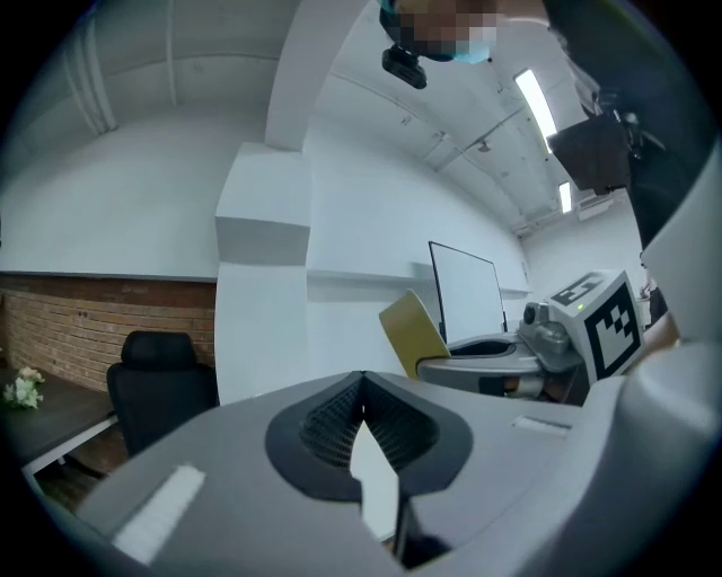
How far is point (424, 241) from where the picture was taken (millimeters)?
Approximately 1339 mm
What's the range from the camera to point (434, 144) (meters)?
Approximately 1.508 m
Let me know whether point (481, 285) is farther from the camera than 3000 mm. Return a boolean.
False
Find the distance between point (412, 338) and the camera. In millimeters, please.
Approximately 154 mm
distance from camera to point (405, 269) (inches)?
Approximately 45.5 in
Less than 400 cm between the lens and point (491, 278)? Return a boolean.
True
